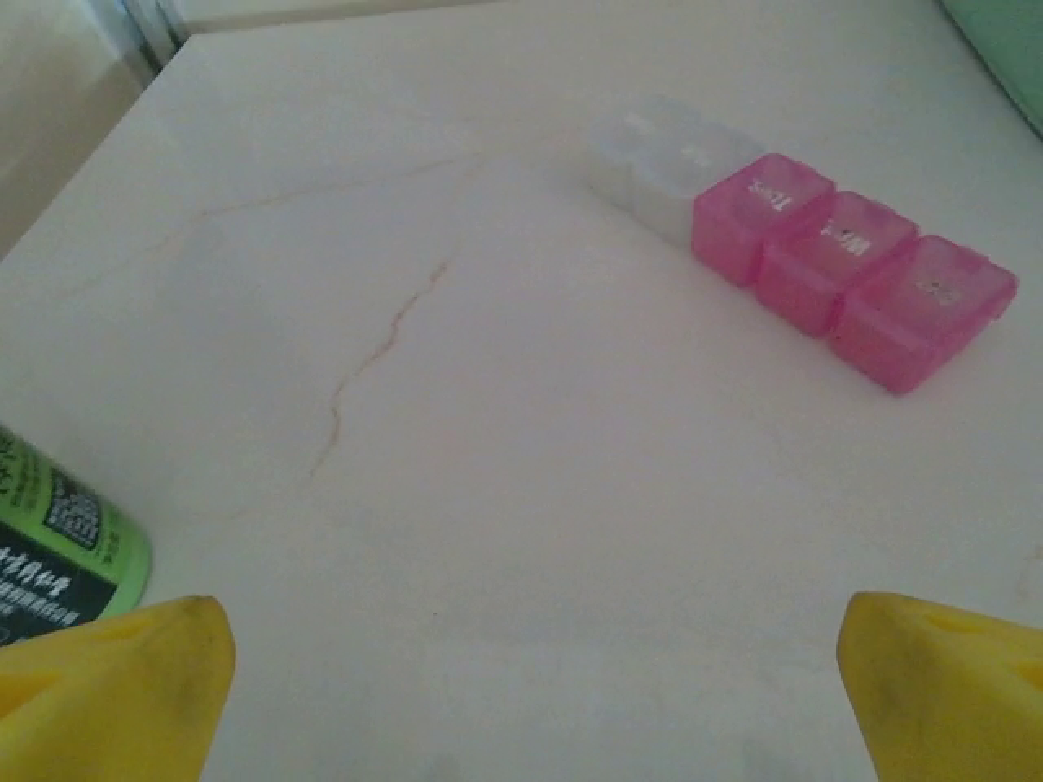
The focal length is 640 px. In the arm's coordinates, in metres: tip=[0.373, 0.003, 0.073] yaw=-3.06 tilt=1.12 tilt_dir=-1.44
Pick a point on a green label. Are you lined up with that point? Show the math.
Green label: pixel (57, 548)
Where the gripper would land if lowered vertically: (566, 719)
Error right in the image ≈ -0.119 m
Error up in the image ≈ 0.035 m
Image right, in the arm's axes = (cos(yaw), sin(yaw)) = (cos(-3.06), sin(-3.06)) = (-0.997, -0.082)
Image up, in the arm's axes = (-sin(yaw), cos(yaw)) = (0.082, -0.997)
Move = error right × image right + error up × image up = -0.119 × (-0.997, -0.082) + 0.035 × (0.082, -0.997) = (0.122, -0.025) m
Target = tip + move = (0.373, 0.003) + (0.122, -0.025) = (0.495, -0.022) m
Length of the move = √(0.122² + (-0.025)²) = 0.125 m
Lined up (within 0.02 m)? 0.125 ≥ 0.02, so no
